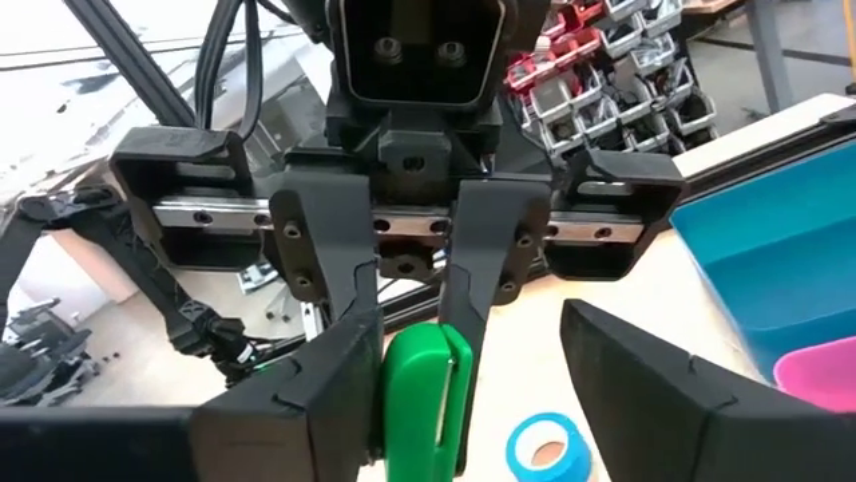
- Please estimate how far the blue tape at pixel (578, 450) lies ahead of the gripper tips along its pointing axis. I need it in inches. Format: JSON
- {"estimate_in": 5.9}
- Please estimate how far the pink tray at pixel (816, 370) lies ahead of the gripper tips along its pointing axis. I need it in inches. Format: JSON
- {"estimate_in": 4.6}
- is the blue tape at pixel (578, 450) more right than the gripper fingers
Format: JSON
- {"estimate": true}
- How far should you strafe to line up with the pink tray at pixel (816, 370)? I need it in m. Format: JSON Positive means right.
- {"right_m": 0.220}
